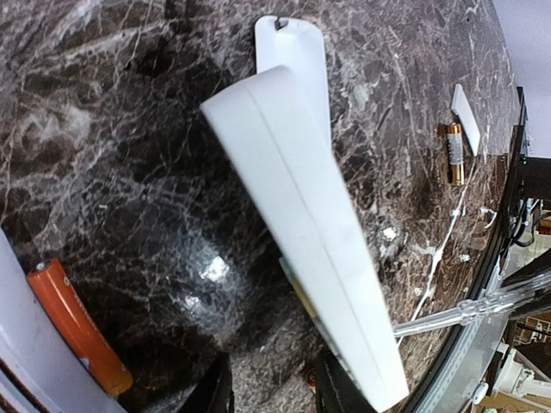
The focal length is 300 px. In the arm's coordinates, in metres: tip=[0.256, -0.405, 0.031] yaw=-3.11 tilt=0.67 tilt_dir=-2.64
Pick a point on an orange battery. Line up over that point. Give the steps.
Orange battery: pixel (48, 281)
Going straight down, the gripper lands at: (254, 346)
Gap right in the image: about -0.063 m
Gap up in the image: about 0.042 m
Image right, in the arm's axes = (cos(yaw), sin(yaw)) = (cos(-3.11), sin(-3.11)) = (-1.000, -0.032)
Image up, in the arm's axes = (-sin(yaw), cos(yaw)) = (0.032, -1.000)
Move = gap right * image right + gap up * image up = -0.063 * (-1.000, -0.032) + 0.042 * (0.032, -1.000) = (0.064, -0.040) m
Goal = tip + move = (0.256, -0.405) + (0.064, -0.040) = (0.320, -0.445) m
Length of the move = sqrt(0.064^2 + (-0.040)^2) = 0.075 m
Lined up before moving (within 0.02 m)? 0.075 >= 0.02, so no
